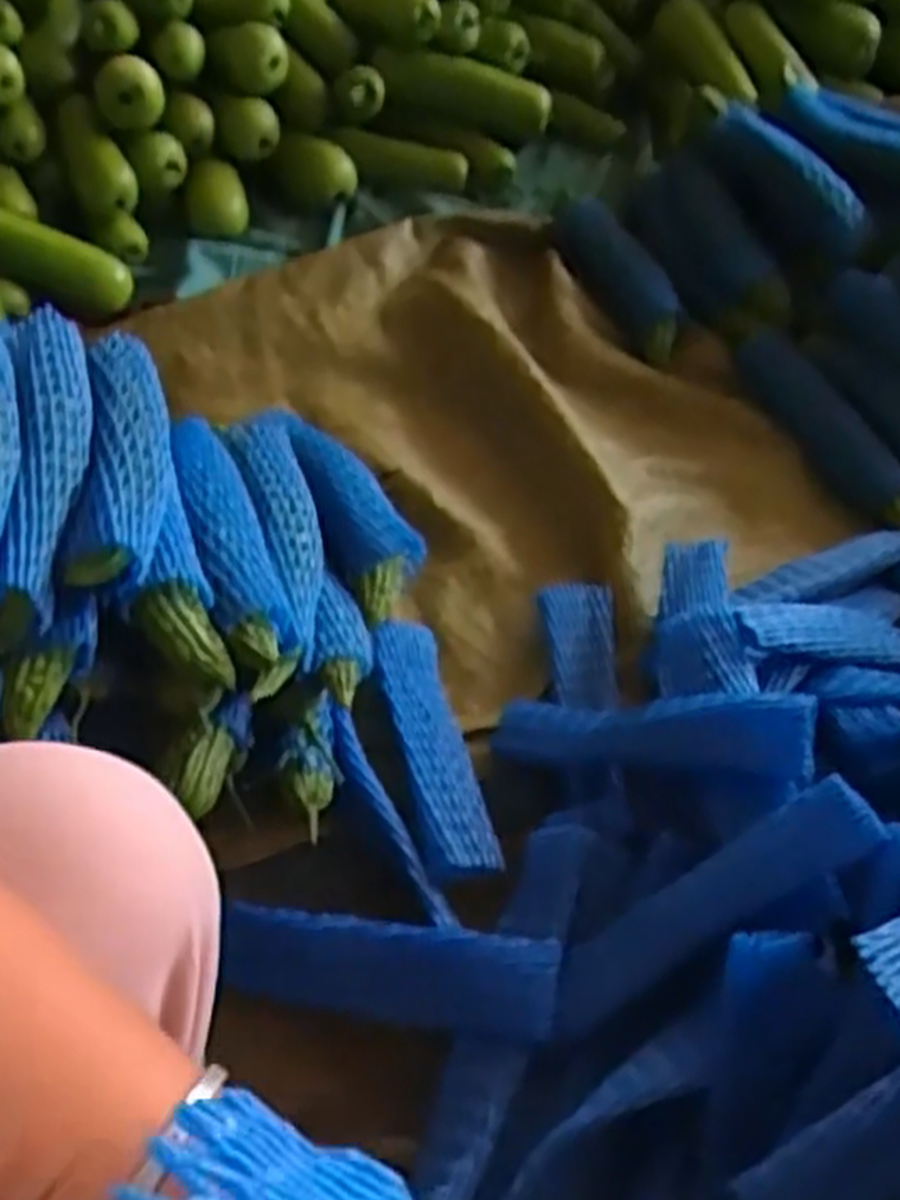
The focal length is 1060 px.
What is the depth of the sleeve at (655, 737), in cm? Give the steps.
Endpoints: (493, 737), (814, 737)
Real size ≈ 22.3 cm
Size in pixels = 814 − 493 = 321 px
Distance from the camera = focal length × real size / size in pixels = 1060 × 22.3 / 321 = 73.6 cm
